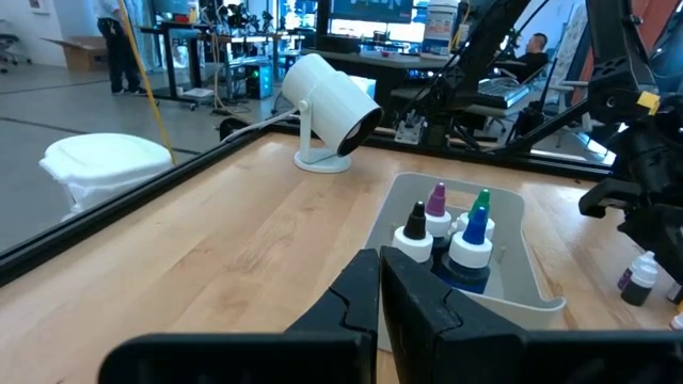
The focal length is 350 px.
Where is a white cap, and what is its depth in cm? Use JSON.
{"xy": [471, 255], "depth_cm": 24.4}
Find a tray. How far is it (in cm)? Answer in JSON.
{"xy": [508, 266], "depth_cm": 34.8}
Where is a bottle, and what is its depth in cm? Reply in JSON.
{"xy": [413, 240], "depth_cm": 24.2}
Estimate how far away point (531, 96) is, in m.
1.016
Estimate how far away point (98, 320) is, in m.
0.274
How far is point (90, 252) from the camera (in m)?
0.347
